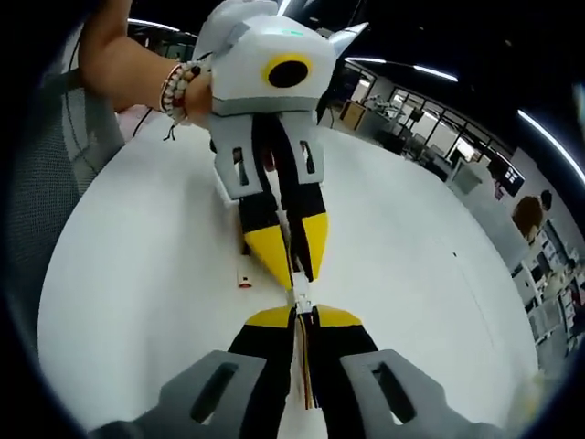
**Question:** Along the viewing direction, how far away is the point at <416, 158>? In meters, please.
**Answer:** 3.944 m

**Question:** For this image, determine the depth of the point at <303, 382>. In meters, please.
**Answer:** 0.096 m

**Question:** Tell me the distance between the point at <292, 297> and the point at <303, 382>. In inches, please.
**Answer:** 2.6 in

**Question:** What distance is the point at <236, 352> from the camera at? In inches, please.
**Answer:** 2.4 in

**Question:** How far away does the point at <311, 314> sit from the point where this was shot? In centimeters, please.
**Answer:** 11.8 cm

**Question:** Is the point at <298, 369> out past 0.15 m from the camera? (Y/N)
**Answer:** N

